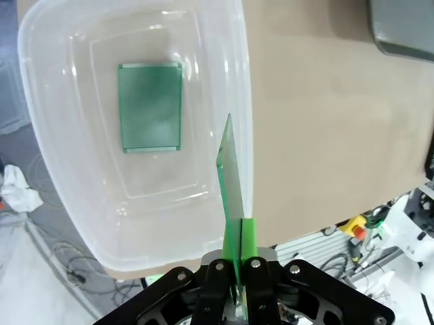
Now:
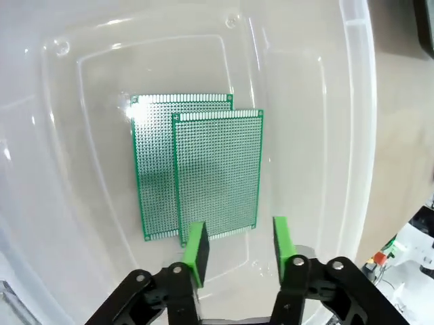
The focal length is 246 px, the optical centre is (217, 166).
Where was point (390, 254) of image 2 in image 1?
[377, 235]
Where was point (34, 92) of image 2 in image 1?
[65, 60]
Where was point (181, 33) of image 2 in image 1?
[151, 25]
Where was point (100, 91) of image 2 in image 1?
[102, 60]
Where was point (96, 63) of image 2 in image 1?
[100, 45]
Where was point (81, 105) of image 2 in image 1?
[91, 68]
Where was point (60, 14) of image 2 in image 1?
[79, 16]
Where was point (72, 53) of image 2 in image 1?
[87, 38]
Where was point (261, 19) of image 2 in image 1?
[209, 12]
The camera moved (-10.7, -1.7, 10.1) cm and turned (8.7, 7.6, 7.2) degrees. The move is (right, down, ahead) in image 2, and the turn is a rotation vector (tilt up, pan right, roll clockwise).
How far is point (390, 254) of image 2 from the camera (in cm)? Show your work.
In image 1: (377, 235)
Lens distortion: too large to triangulate
Estimated depth ~ 76.0 cm
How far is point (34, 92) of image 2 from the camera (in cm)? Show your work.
In image 1: (65, 60)
Lens distortion: too large to triangulate
Estimated depth ~ 13.4 cm
